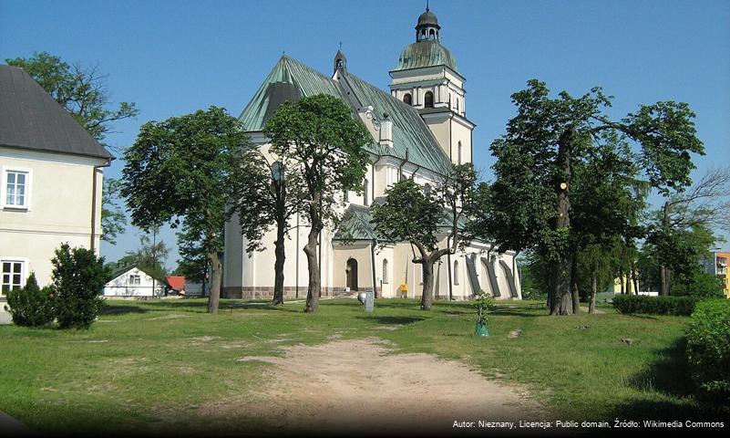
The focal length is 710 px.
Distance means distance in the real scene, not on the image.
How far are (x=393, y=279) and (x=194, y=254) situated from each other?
26.2 metres

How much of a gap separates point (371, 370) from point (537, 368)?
3.31 m

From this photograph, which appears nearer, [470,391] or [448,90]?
[470,391]

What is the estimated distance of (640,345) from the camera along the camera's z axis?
1777 centimetres

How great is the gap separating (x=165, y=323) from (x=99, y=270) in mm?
4914

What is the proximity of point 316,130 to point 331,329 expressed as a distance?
11.1 meters

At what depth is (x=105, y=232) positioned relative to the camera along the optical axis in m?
46.9

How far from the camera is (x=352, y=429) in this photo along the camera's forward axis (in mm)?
8906

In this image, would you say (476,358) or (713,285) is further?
(713,285)

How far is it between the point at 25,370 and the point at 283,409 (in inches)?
216

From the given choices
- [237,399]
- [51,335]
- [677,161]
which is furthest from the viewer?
[677,161]

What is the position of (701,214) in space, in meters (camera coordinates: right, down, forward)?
(20.85, -0.25, 43.75)

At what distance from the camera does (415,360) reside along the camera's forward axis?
1576 centimetres

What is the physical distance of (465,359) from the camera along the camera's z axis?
621 inches

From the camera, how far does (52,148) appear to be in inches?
1032

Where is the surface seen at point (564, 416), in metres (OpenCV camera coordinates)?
(2.71, 2.67, 9.56)

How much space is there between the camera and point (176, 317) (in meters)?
29.3

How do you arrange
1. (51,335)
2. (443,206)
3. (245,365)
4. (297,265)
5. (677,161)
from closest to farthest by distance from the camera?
(245,365), (51,335), (677,161), (443,206), (297,265)

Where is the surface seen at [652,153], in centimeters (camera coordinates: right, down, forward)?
(1104, -251, 2712)

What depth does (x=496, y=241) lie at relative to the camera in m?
31.9

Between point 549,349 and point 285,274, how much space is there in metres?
34.2

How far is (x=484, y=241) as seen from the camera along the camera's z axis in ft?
176

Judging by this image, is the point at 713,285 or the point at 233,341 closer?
the point at 233,341
